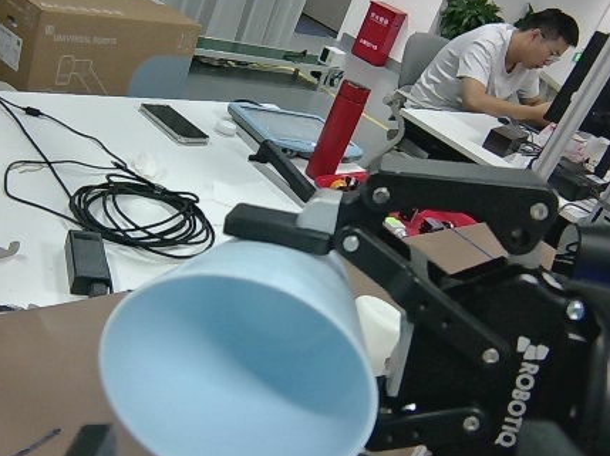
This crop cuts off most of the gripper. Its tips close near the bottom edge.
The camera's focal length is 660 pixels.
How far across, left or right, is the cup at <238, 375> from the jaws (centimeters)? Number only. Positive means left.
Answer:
+2.5
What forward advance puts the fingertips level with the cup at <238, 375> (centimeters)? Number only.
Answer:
7.6
